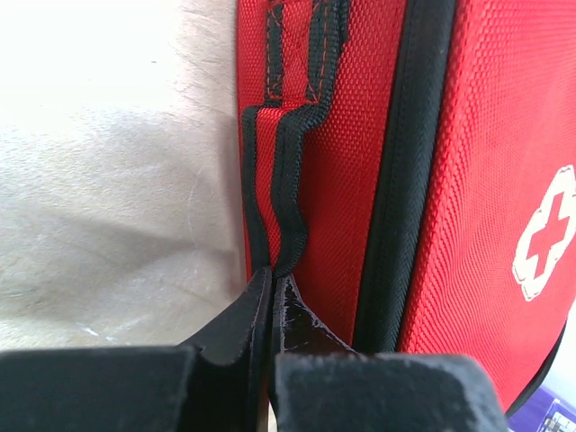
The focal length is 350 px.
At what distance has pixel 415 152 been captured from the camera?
9.5 centimetres

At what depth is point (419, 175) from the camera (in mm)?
97

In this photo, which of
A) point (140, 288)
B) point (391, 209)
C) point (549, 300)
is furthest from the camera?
point (549, 300)

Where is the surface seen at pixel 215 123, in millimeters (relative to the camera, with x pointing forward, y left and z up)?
(150, 33, 41)

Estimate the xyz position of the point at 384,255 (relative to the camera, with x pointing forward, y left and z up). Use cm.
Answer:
(10.5, -2.7, -1.1)

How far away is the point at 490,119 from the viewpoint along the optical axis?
10.2 centimetres

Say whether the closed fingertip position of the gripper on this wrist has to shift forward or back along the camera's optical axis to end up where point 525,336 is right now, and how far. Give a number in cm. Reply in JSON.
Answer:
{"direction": "forward", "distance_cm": 3.3}

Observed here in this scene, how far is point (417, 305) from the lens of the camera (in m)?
0.11

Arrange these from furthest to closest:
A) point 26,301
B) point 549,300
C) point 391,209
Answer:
point 549,300, point 26,301, point 391,209

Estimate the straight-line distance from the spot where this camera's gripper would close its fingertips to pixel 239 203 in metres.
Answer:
0.04

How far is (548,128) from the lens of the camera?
0.420 ft

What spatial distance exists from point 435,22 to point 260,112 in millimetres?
64

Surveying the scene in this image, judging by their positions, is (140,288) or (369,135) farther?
(140,288)

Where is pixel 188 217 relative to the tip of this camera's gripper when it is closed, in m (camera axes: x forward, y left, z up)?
(0.007, 0.039, 0.025)

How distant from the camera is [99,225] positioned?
135mm

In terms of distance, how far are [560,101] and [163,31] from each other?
0.15 m

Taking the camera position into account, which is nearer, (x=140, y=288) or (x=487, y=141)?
(x=487, y=141)

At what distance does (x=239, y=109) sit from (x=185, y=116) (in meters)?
0.02

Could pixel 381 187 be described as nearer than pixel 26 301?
Yes

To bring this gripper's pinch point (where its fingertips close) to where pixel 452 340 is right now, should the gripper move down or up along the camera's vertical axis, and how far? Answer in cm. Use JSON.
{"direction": "down", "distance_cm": 2.1}

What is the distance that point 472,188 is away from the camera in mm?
107

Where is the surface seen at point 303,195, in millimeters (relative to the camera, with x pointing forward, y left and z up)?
(126, -4, 8)

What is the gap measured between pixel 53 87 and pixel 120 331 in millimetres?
101

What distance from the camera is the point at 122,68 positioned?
0.404ft

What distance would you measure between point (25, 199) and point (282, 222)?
0.09 meters

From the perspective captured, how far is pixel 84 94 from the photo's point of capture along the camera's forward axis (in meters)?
0.12

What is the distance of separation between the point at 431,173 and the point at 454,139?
0.01m
